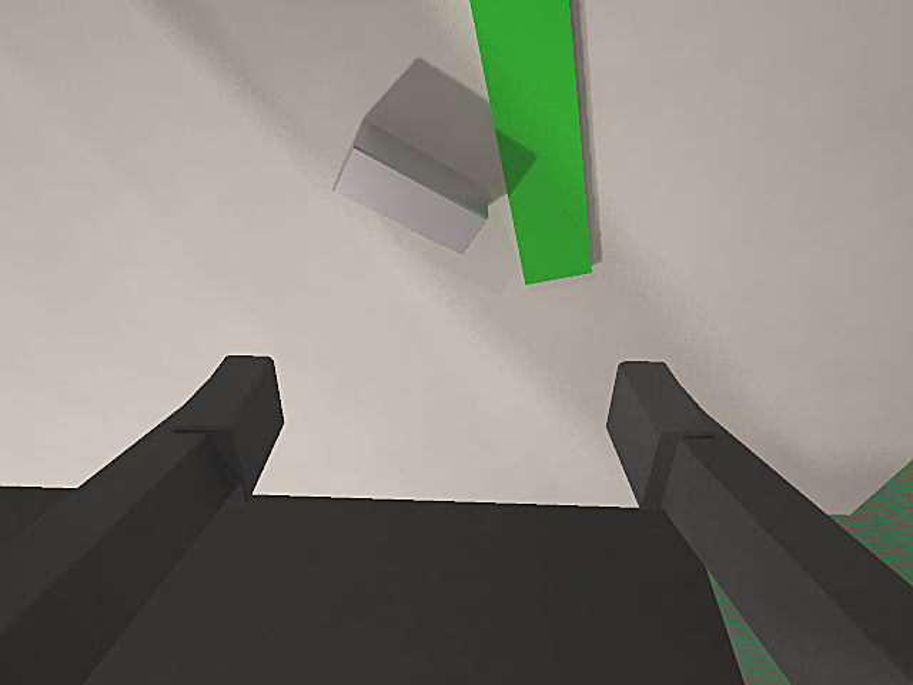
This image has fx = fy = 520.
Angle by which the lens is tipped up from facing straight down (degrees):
44
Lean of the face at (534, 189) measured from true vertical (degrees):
90
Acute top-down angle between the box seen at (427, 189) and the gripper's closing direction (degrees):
29
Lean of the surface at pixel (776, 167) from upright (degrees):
90
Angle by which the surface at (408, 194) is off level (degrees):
0
